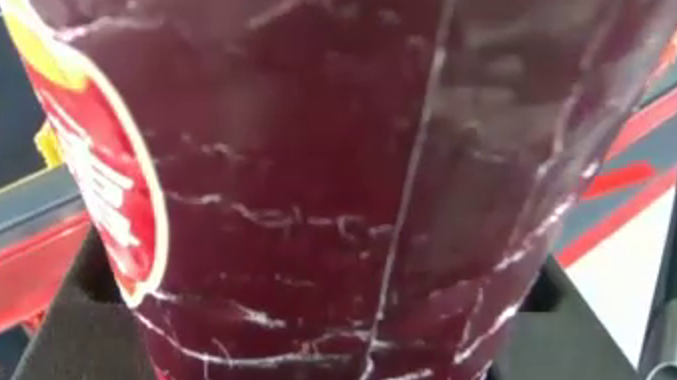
[request] Looking at this photo, what's the depth of the can at (305, 77)?
[reply] 0.040 m
[request] Between the spot at pixel (1, 167) and the spot at pixel (129, 161), what's closest to the camera?
[reply] the spot at pixel (129, 161)
[request] How far away from the viewer does the spot at pixel (149, 167) sit?
[reply] 0.047 m
[request] Find the distance between the spot at pixel (293, 299) and the camera.
[reply] 0.058 m
[request] Give the depth of the spot at pixel (165, 83) relative to the camera.
[reply] 0.041 m
[request] Depth estimate for the spot at pixel (337, 69), please.
[reply] 0.040 m
